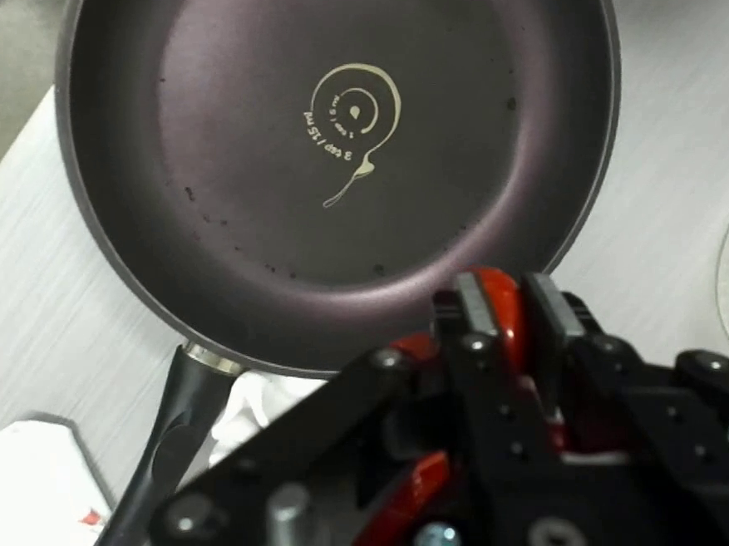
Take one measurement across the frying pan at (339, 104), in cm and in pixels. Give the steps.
Real size ~ 27.1 cm
Opposite edges: (100, 245), (568, 245)
Apparent size = 568 - 100 = 468 px
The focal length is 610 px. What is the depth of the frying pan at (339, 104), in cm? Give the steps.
Distance = focal length * real size / apparent size = 610 * 27.1 / 468 = 35.3 cm
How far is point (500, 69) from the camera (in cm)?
39.9
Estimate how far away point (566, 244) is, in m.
0.39
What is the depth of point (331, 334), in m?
0.39
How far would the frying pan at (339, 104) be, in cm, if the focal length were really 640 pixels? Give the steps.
Distance = focal length * real size / apparent size = 640 * 27.1 / 468 = 37.1 cm
